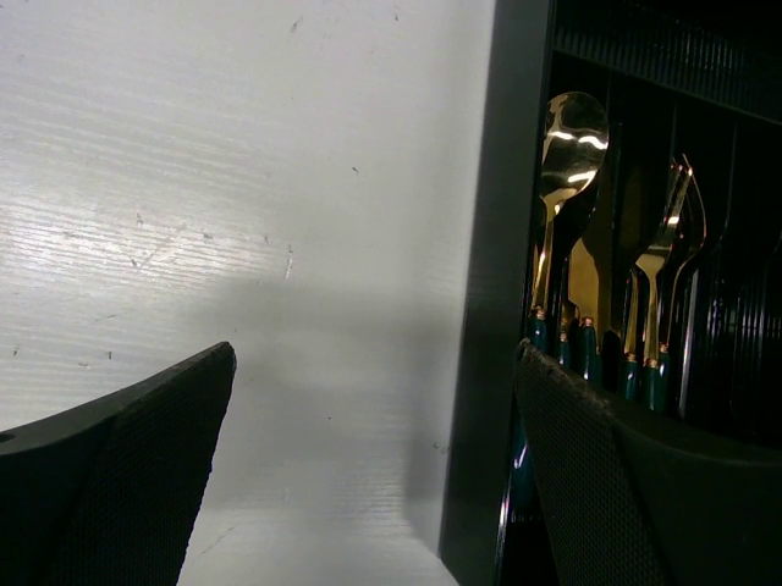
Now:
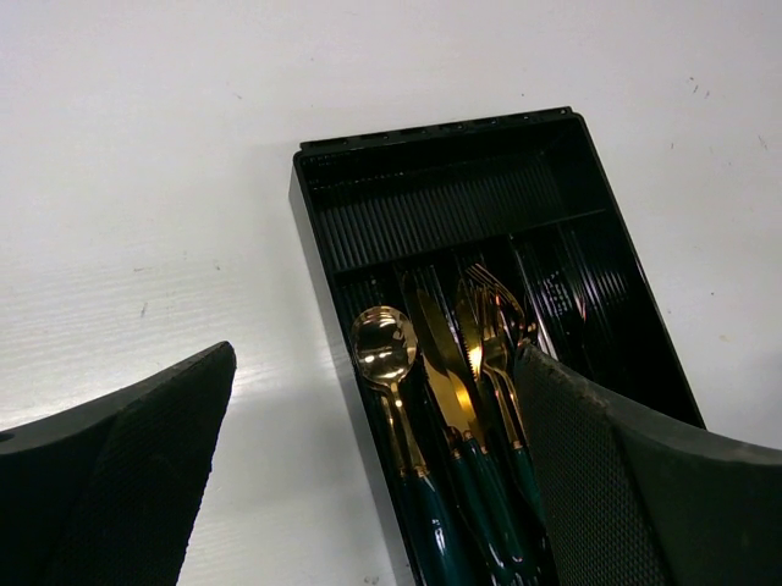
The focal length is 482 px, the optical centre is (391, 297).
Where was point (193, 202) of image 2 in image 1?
out of view
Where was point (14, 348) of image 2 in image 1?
out of view
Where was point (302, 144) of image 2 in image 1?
out of view
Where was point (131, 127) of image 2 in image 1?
out of view
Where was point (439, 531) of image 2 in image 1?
hidden
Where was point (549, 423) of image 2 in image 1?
on the gripper
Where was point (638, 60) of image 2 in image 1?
out of view
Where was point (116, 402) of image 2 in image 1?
on the gripper
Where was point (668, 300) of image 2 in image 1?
out of view
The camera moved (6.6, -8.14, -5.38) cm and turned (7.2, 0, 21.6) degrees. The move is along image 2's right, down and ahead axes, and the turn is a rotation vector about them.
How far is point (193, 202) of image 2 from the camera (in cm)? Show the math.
Same point in image 1: out of view, so can't triangulate
Depth by eye: about 30.6 cm
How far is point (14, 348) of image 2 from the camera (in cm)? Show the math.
Same point in image 1: out of view, so can't triangulate
Depth by eye: about 26.0 cm
